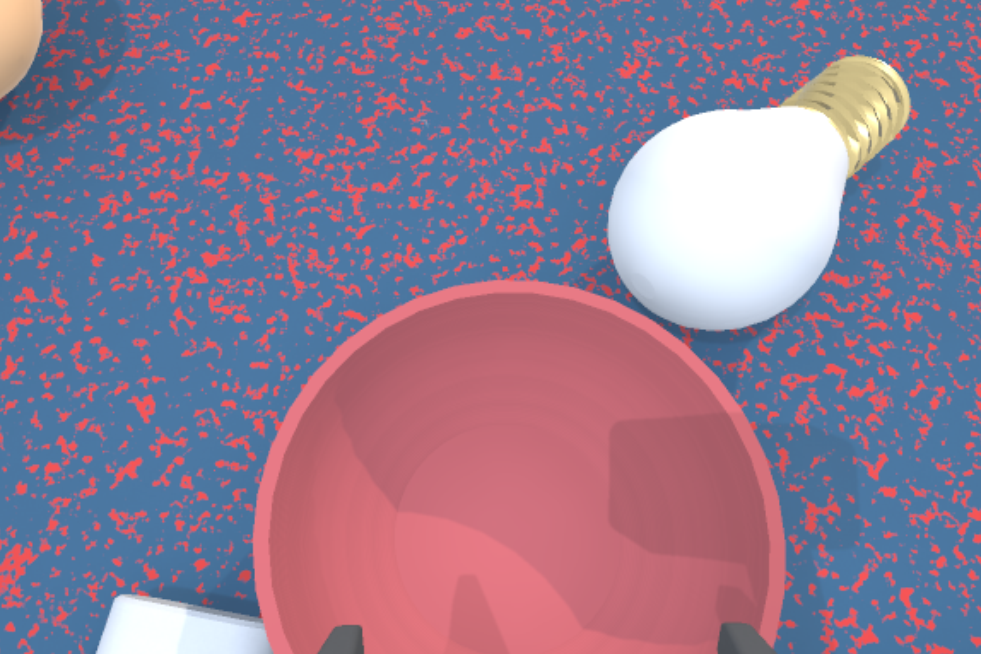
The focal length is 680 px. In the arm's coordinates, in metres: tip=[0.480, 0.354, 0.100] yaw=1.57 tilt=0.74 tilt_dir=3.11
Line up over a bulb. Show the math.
Bulb: at (749, 197)
Going straight down, the gripper lands at: (511, 625)
Offset right in the image ≈ 0.048 m
Offset up in the image ≈ 0.083 m
Image right, in the arm's axes = (cos(yaw), sin(yaw)) = (cos(1.57), sin(1.57)) = (0.001, 1.000)
Image up, in the arm's axes = (-sin(yaw), cos(yaw)) = (-1.000, 0.001)
Move = offset right × image right + offset up × image up = 0.048 × (0.001, 1.000) + 0.083 × (-1.000, 0.001) = (-0.083, 0.048) m
Goal = tip + move = (0.480, 0.354) + (-0.083, 0.048) = (0.397, 0.402) m
Distance to move = √((-0.083)² + 0.048²) = 0.096 m
Lined up already (within 0.02 m)? 0.096 ≥ 0.02, so no
